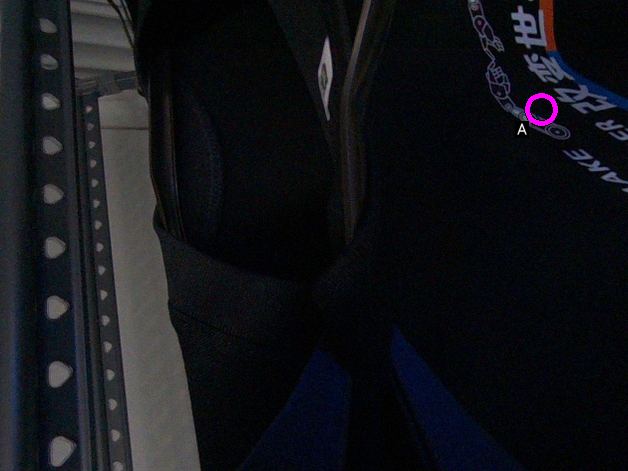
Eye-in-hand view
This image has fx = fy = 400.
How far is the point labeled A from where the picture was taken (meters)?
0.243 m.

